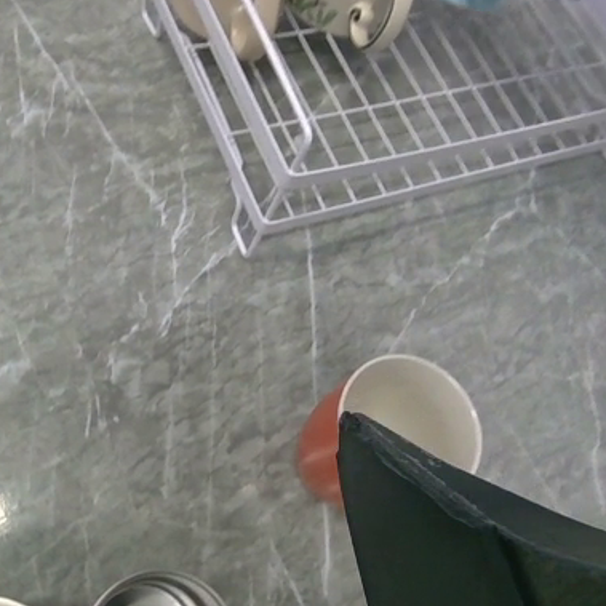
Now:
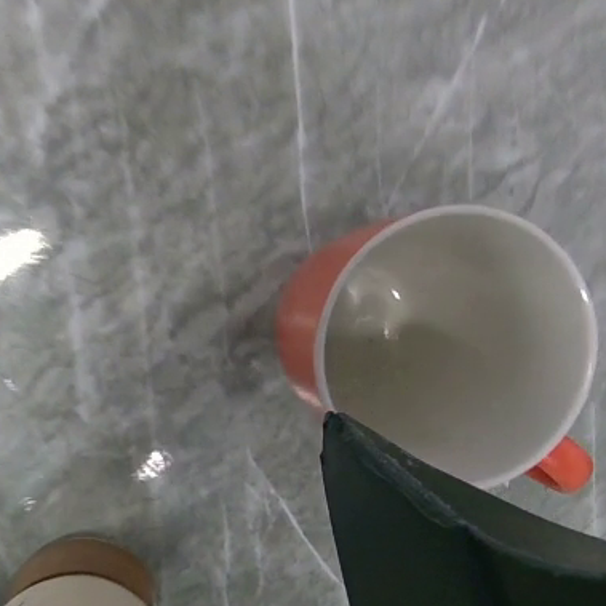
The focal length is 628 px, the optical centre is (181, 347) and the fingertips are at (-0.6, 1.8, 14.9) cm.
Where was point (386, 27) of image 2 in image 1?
[361, 304]
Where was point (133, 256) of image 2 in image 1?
[210, 398]
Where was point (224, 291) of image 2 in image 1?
[264, 430]
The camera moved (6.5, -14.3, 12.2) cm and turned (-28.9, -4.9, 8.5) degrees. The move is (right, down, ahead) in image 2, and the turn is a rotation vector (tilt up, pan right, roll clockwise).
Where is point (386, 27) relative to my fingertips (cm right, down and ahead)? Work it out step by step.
In image 1: (361, 304)
Lens distortion: small
With the camera's turn undone = (361, 304) rotated by (28.9, 4.9, -8.5) degrees = (428, -106)
Shift in y = -106 - 27 = -133 px
Pixels from centre = -106 - 347 = -453 px
Depth = (focal length * move down - pixels from centre * move ahead) / shift = (628 * (-14.3) - (-453) * 12.2) / (-133) = (-8980.4 - (-5526.6)) / (-133) = -3453.8 / (-133) = 26.0 cm
Right of the camera ~ 8.5 cm
Down from the camera ~ -13.5 cm
Offset = (right, down, depth) - fingertips = (8.5, -13.5, 26.0) - (-0.6, 1.8, 14.9) = (9.1, -15.3, 11.1) cm
If I closed now, would that point be between the fingertips? no
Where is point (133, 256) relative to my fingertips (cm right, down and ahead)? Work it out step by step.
In image 1: (210, 398)
Lens distortion: small
With the camera's turn undone = (210, 398) rotated by (28.9, 4.9, -8.5) degrees = (253, 54)
Shift in y = 54 - 256 = -202 px
Pixels from centre = 54 - 347 = -293 px
Depth = (focal length * move down - pixels from centre * move ahead) / shift = (628 * (-14.3) - (-293) * 12.2) / (-202) = (-8980.4 - (-3574.6)) / (-202) = -5405.8 / (-202) = 26.8 cm
Right of the camera = (x - centre x) * depth / focal length = (133 - 181) * 26.8 / 628 = -2.0 cm
Down from the camera = (y - centre y) * depth / focal length = (256 - 347) * 26.8 / 628 = -3.9 cm
Offset = (right, down, depth) - fingertips = (-2.0, -3.9, 26.8) - (-0.6, 1.8, 14.9) = (-1.4, -5.7, 11.9) cm
If I closed now, would that point be between the fingertips? no
